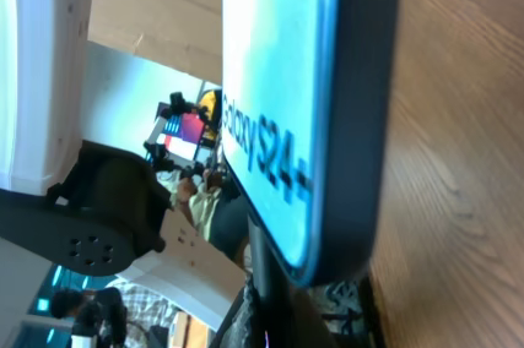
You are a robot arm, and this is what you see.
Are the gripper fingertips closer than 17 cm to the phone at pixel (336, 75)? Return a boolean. True
